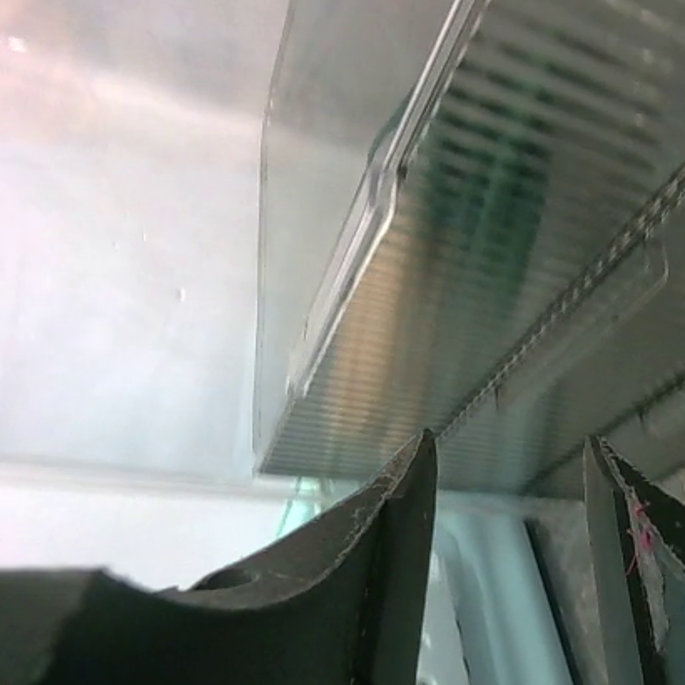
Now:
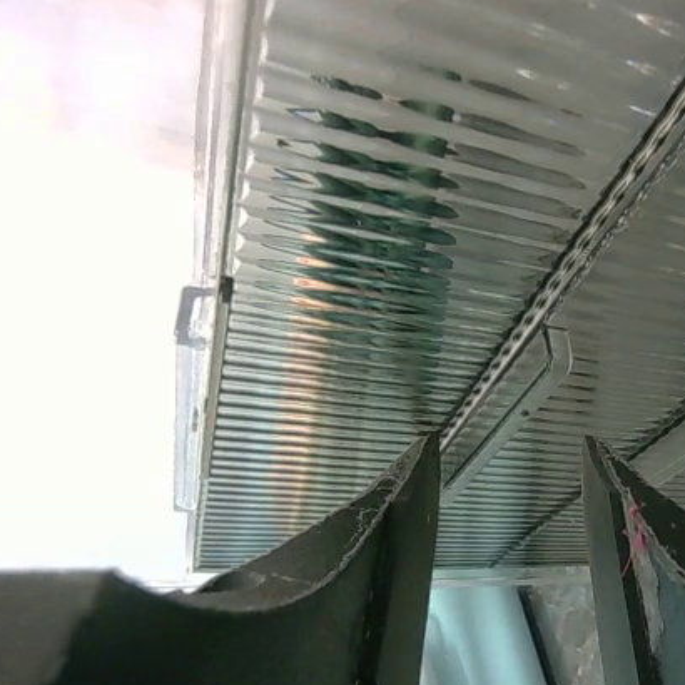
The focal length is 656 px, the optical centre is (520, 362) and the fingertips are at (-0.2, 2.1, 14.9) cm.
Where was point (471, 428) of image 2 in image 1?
[555, 335]
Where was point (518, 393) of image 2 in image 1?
[611, 299]
